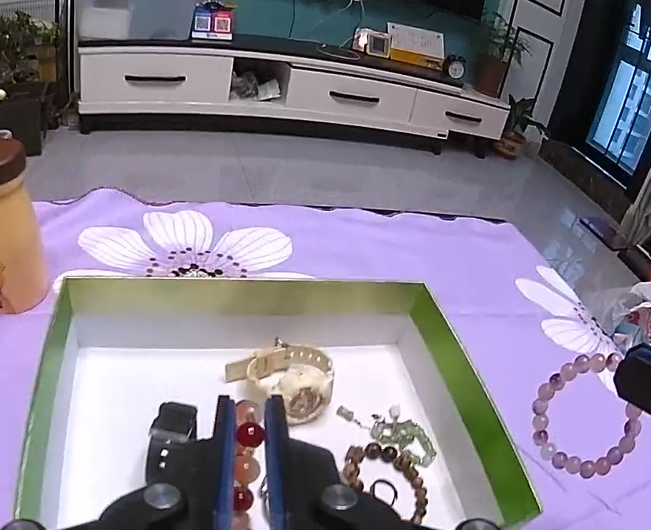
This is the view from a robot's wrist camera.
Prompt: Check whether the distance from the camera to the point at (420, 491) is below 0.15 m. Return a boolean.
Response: false

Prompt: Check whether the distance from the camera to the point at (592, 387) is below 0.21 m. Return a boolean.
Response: false

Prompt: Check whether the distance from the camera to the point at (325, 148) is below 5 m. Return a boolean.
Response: true

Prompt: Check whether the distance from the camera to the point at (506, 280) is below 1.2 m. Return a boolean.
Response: true

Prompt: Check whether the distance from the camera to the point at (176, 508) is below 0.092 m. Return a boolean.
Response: true

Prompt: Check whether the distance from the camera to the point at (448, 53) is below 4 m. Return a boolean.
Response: true

